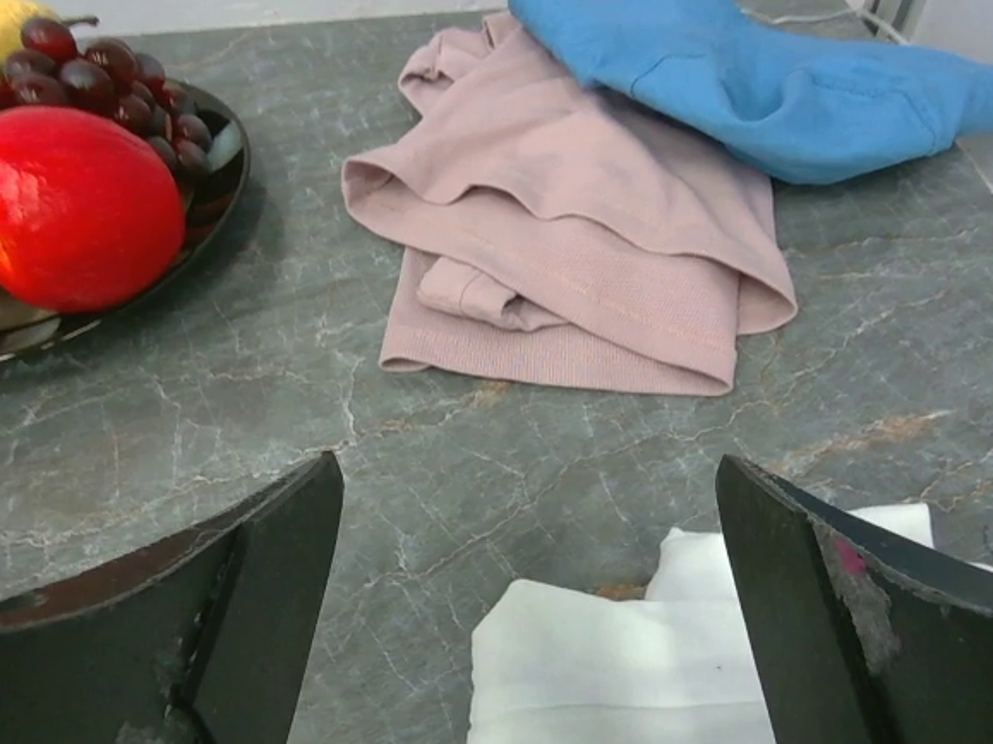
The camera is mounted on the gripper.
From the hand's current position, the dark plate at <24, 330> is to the left.
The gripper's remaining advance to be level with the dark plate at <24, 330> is 118mm.
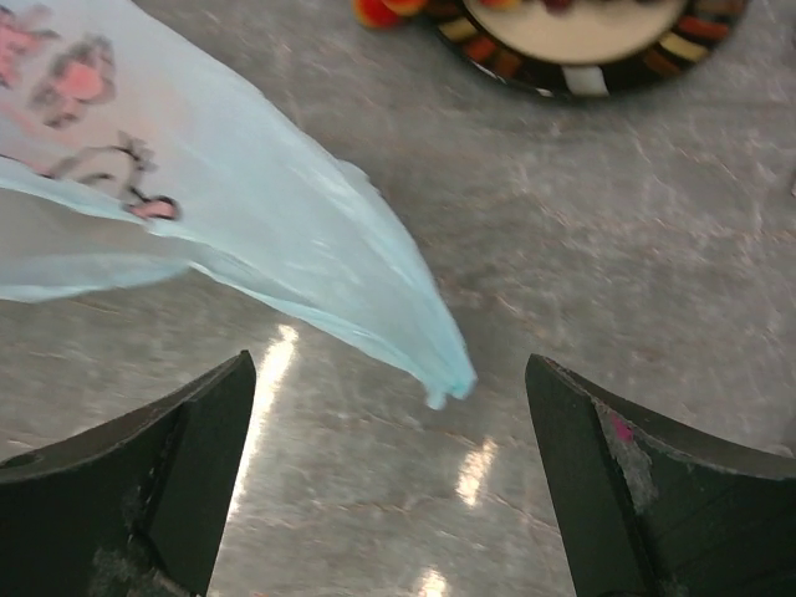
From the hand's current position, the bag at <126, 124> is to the left.
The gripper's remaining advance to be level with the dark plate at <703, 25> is 241mm.
